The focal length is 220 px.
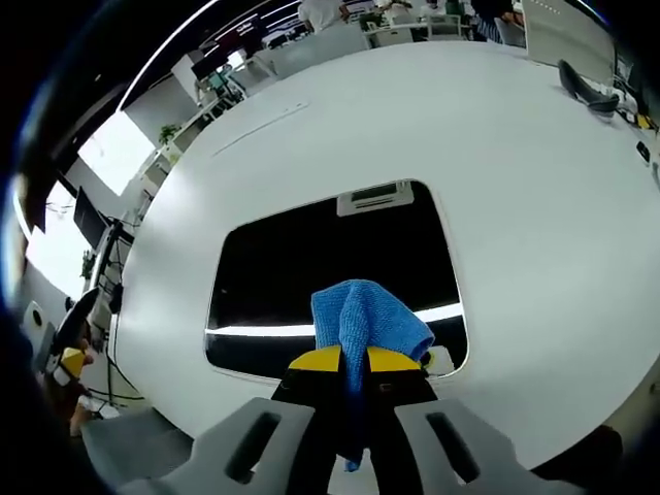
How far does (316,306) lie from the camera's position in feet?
0.436

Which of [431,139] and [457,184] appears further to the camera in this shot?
[431,139]

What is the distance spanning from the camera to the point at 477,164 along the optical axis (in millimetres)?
172

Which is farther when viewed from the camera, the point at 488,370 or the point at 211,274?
the point at 211,274

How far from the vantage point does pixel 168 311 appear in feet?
0.736

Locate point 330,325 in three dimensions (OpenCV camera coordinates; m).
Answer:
(-0.006, 0.043, 0.121)

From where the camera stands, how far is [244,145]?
370 mm

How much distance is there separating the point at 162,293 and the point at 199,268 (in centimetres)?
10.7

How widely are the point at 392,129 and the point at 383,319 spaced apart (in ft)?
0.760

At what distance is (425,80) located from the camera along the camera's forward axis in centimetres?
29.7

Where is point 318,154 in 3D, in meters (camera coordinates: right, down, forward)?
(-0.029, -0.125, 0.258)

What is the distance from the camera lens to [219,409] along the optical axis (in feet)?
0.460

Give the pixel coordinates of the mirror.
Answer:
(309, 257)

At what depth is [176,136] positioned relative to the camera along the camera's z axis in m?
2.910

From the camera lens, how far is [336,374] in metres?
0.080

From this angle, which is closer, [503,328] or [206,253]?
[503,328]

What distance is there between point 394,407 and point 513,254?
5.53 inches

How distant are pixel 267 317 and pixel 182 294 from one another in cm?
16.2
